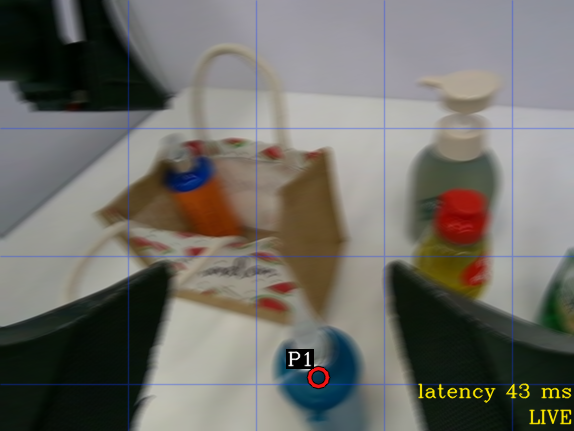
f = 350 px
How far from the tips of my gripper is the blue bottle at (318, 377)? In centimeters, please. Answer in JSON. {"result_cm": 10.1}
